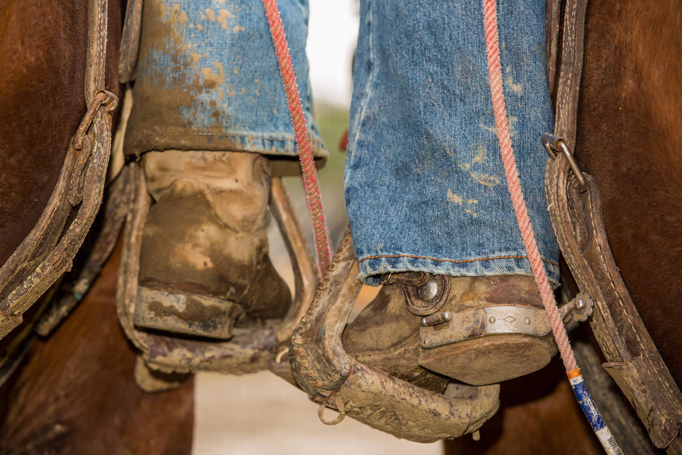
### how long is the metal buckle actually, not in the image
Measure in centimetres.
5.4 cm

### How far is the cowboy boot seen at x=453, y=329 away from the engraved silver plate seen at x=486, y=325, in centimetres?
2.7 cm

